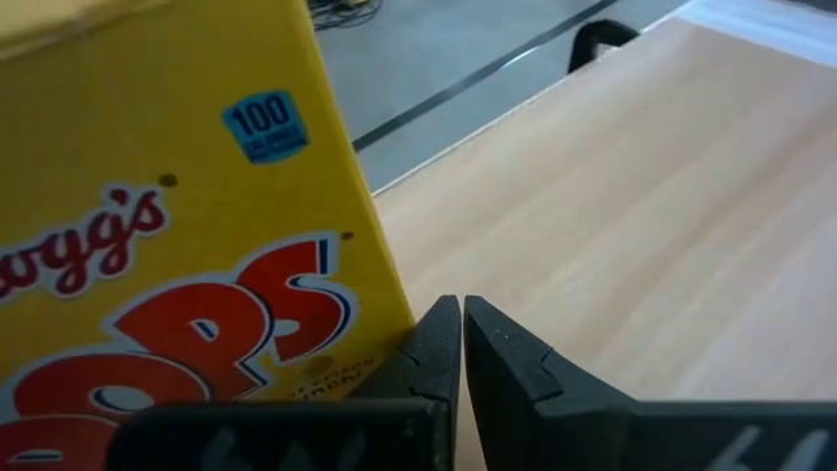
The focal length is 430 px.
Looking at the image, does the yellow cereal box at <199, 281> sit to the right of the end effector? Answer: no
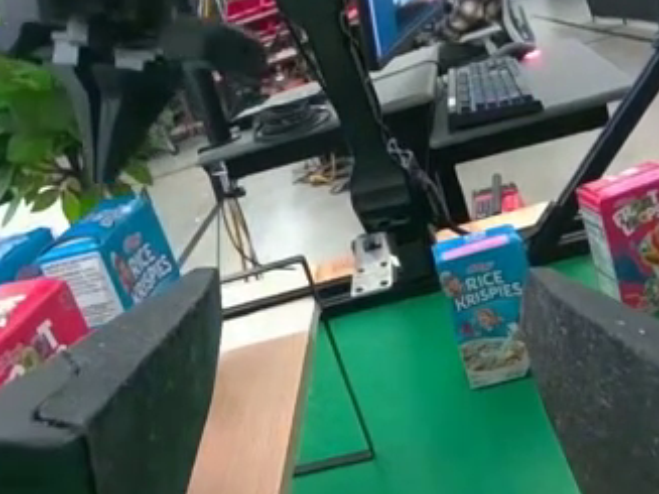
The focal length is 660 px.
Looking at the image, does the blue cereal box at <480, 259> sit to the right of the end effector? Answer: yes
